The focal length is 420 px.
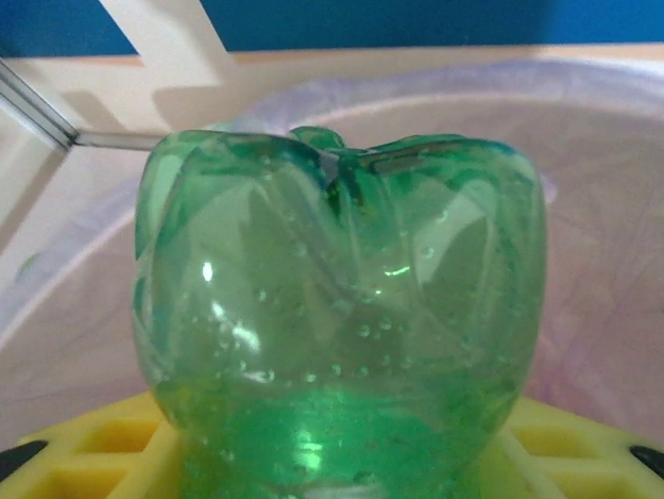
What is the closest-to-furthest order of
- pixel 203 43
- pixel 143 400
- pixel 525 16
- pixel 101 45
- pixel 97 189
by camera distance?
pixel 143 400 → pixel 525 16 → pixel 203 43 → pixel 101 45 → pixel 97 189

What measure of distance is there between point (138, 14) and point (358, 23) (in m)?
0.24

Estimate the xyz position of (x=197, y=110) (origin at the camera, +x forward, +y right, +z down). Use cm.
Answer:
(55.5, -18.0, -18.6)

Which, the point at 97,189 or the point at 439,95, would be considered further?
the point at 97,189

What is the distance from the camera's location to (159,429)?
6.9 cm

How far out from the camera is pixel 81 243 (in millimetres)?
119

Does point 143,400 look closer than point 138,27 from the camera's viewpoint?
Yes

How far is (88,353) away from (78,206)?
1.786 feet

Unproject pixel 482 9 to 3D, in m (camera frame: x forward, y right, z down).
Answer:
(0.329, 0.120, -0.191)

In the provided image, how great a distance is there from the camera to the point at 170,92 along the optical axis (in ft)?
1.76

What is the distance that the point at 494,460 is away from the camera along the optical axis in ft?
0.20

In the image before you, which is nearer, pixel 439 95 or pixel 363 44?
pixel 439 95

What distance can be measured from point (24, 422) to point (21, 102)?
685 mm

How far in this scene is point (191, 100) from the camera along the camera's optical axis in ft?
1.78

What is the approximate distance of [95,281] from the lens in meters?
0.12

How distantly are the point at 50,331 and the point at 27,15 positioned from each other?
0.55 meters

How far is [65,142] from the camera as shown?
0.69m

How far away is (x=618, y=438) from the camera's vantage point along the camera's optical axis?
2.57 inches

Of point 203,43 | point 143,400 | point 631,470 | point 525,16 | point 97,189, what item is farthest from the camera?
point 97,189

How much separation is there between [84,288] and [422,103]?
4.52 inches

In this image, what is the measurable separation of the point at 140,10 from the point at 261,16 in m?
0.14

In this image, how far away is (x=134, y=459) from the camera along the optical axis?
0.198 ft

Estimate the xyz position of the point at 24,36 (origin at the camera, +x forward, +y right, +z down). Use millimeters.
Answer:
(524, -389, -269)
